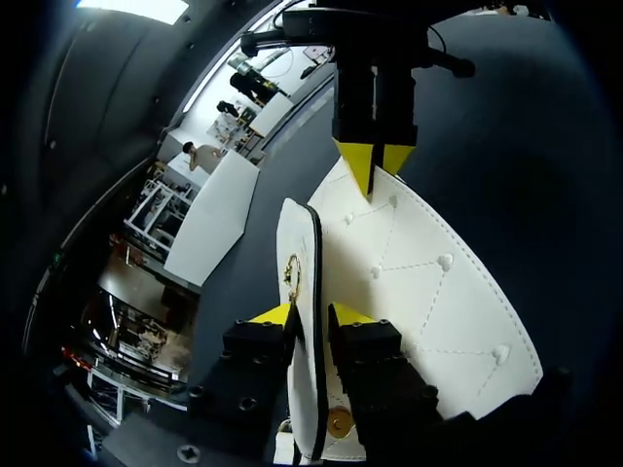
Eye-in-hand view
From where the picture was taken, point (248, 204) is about 0.58 m away.
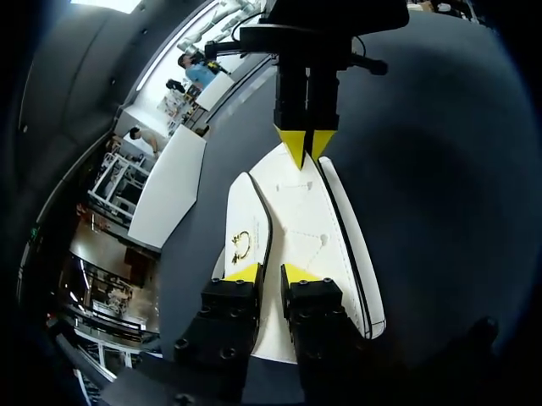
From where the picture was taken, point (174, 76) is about 3.70 m away.
